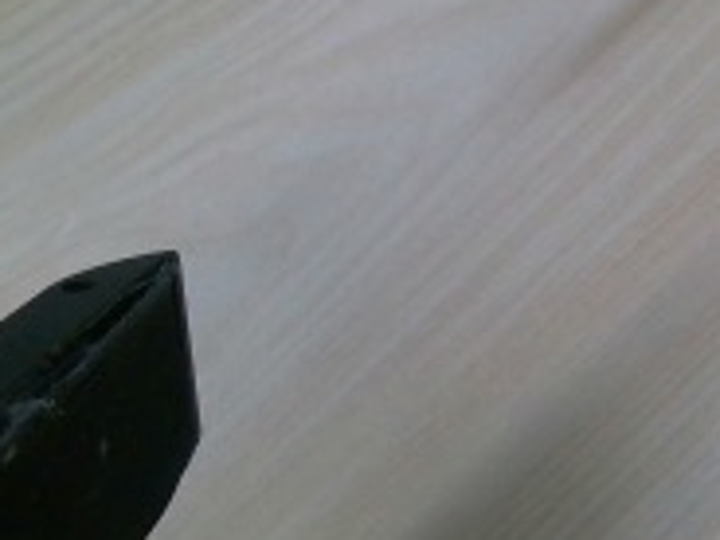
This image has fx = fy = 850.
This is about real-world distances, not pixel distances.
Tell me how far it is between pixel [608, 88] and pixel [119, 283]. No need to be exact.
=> Going straight from pixel [608, 88] to pixel [119, 283] covers 5 inches.
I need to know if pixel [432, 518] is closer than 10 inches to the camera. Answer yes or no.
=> Yes
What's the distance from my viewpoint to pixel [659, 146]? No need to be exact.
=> The estimated depth of pixel [659, 146] from the camera is 7 inches.
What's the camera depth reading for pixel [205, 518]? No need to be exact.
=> From where the picture was taken, pixel [205, 518] is about 7 inches away.
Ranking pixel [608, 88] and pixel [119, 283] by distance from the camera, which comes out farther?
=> Of pixel [608, 88] and pixel [119, 283], the more distant from the viewpoint is pixel [608, 88].
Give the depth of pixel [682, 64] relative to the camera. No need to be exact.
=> The depth at pixel [682, 64] is 7 inches.
